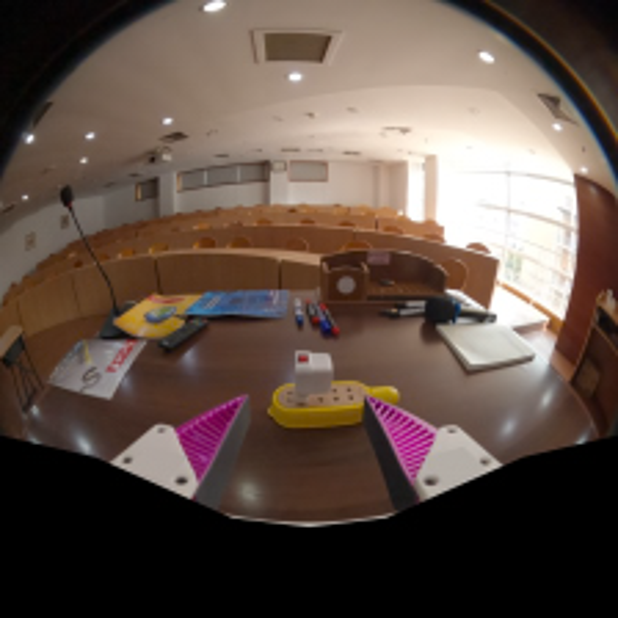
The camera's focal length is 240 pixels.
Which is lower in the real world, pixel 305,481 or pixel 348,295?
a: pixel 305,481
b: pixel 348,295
a
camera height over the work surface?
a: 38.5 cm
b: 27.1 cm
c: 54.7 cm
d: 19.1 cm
b
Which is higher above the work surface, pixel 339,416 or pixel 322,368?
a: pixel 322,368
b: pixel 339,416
a
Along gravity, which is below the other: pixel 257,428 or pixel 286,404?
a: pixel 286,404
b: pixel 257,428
b
